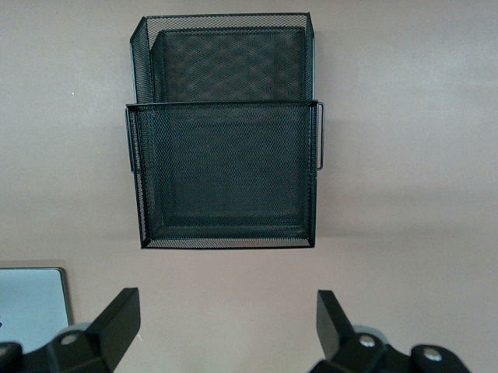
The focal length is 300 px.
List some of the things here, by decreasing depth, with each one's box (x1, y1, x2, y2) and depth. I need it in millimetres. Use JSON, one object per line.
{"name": "silver tablet", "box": [0, 268, 70, 353], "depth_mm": 616}
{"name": "black wire mesh basket", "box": [127, 101, 319, 249], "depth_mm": 546}
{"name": "black wire mesh basket", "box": [131, 13, 314, 103], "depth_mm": 515}

